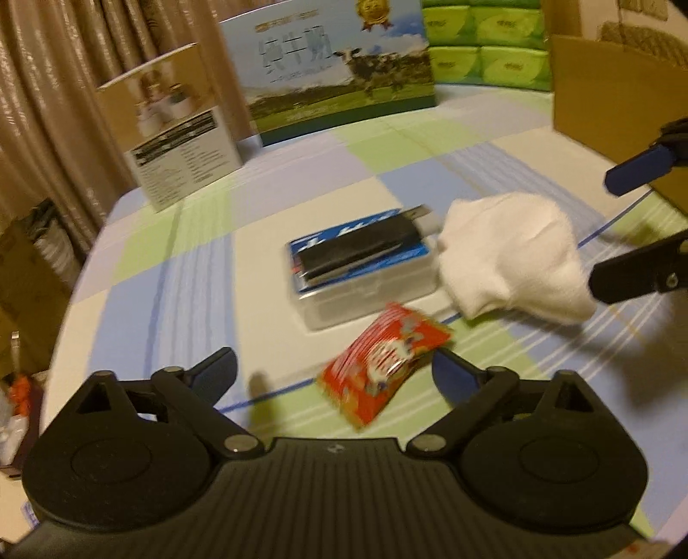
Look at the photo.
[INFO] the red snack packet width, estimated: 3 cm
